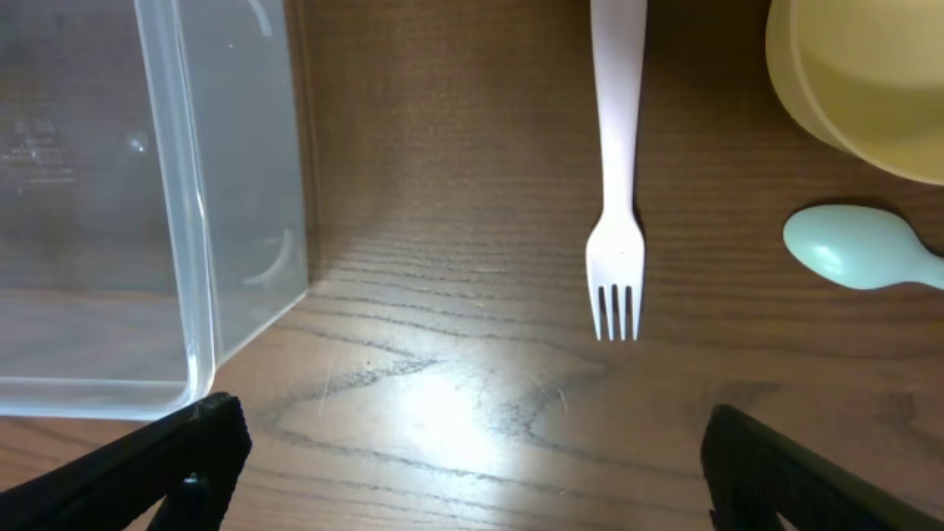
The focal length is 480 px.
wrist camera vertical offset from the tool axis to the white fork
In inches, please.
=> up 2.5
Give the along-axis distance from the fingertip plane to the light green spoon. In inches, please.
=> 4.4
find the forward offset of the white fork from the fingertips along the gripper's axis
In inches, please.
=> 5.5
Please estimate how far the container near (155,270) lies ahead of the gripper tips along its pointing axis. In inches, please.
=> 6.2
